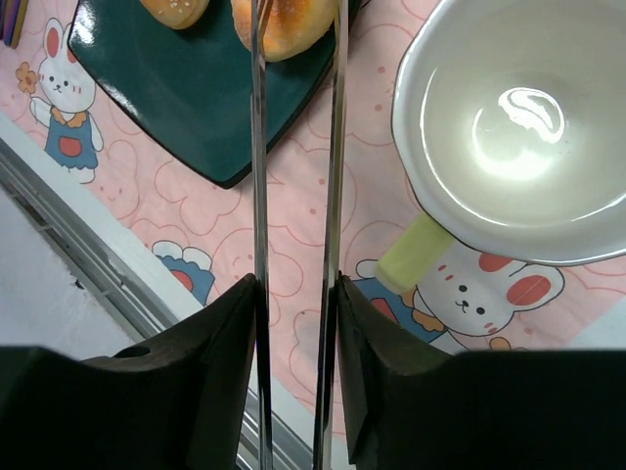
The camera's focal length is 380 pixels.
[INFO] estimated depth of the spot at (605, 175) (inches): 4.4
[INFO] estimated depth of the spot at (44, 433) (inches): 1.4
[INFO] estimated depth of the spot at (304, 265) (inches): 10.3
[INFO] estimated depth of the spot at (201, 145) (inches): 10.0
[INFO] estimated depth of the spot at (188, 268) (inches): 12.0
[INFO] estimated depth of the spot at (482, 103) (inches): 7.5
